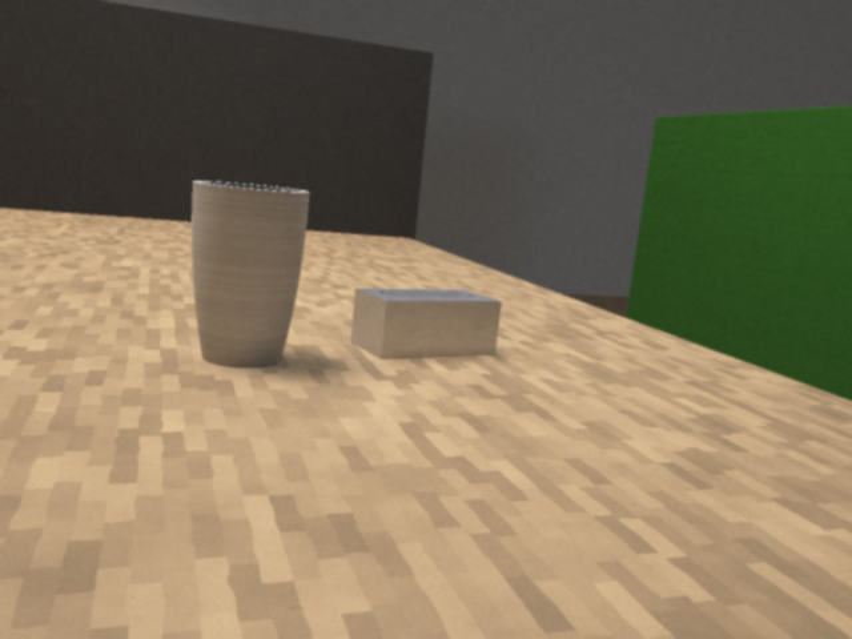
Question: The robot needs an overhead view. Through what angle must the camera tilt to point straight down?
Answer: 80 degrees

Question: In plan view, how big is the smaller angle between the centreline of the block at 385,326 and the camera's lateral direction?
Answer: 30 degrees

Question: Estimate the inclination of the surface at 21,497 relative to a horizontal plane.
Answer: 0 degrees

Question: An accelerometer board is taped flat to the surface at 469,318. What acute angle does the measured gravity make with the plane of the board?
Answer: 0 degrees

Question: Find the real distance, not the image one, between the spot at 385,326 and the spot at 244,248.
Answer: 11 centimeters

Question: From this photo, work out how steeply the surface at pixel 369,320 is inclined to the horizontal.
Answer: 90 degrees

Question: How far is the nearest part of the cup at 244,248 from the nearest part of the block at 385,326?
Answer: 5 centimeters

